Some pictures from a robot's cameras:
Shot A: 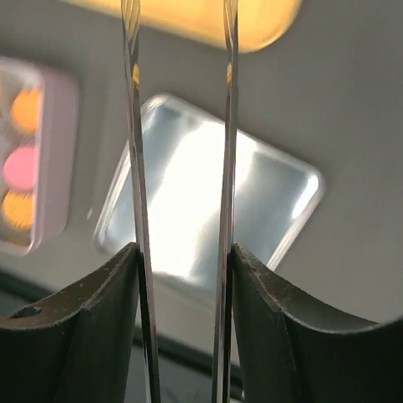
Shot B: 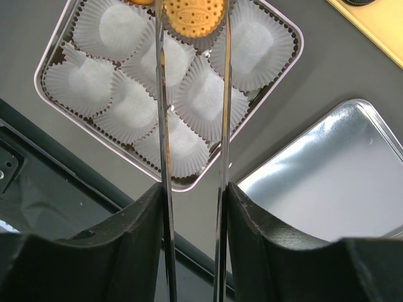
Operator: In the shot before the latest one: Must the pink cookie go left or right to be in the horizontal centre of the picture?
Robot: Right.
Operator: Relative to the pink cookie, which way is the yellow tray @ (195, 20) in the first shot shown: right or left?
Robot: Right.
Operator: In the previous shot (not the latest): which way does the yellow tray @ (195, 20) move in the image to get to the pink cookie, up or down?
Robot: Down.
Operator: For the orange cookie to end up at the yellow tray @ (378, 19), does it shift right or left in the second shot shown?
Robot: Right.
